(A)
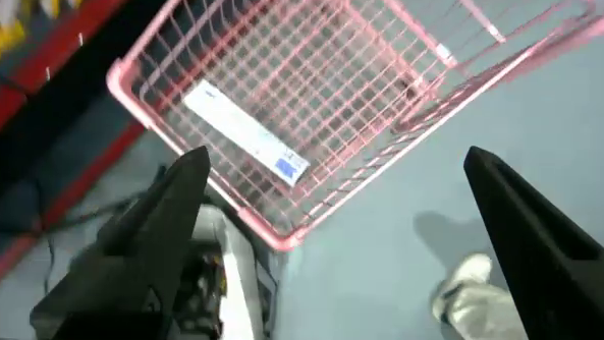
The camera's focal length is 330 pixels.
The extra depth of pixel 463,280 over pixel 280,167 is 625 mm.
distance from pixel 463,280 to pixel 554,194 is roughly 450 mm
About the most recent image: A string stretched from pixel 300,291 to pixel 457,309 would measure 493 mm.
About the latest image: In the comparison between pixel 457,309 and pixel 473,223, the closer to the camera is pixel 457,309.
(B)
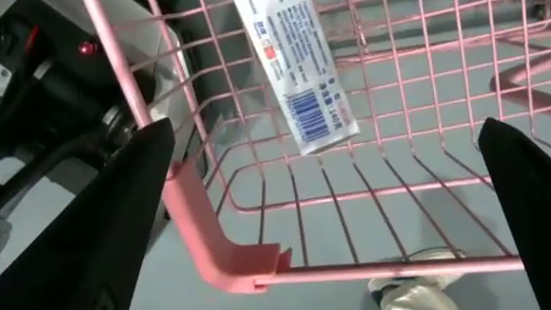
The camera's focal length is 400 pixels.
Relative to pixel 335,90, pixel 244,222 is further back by 821 mm.
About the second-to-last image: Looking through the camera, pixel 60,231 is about 1121 mm away.
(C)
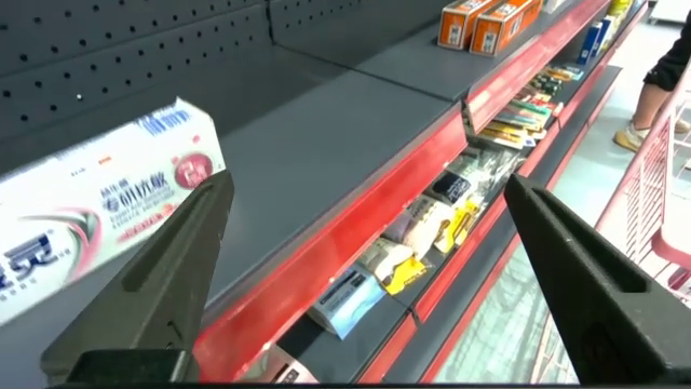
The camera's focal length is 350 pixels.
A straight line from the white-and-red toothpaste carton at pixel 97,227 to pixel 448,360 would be 1086 mm long.
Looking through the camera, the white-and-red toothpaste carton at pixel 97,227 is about 223 mm away.
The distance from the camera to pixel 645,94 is 1741 mm.
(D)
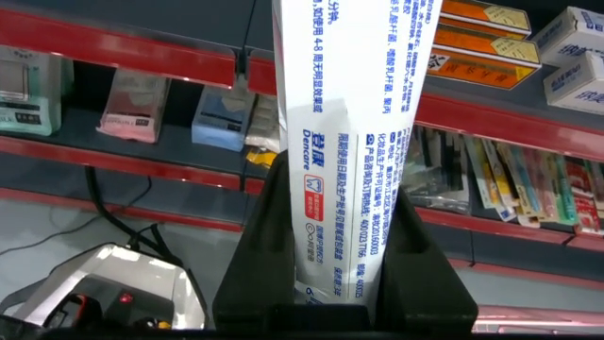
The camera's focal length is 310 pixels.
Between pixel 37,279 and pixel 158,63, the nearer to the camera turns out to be pixel 158,63.
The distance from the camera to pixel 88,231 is 1082 mm.
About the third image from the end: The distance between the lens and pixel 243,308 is 1216 mm.
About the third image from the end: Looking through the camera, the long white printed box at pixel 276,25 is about 229 mm away.
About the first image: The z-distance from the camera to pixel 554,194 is 1158 mm.
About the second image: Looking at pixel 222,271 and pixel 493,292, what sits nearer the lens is pixel 222,271.
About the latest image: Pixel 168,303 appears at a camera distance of 858 mm.
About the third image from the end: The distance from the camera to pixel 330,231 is 1061 mm.
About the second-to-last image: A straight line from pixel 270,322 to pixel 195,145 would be 130 mm long.
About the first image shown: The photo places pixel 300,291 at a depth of 1135 mm.
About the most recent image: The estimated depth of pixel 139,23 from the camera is 325 mm.
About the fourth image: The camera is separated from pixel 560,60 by 385 mm.
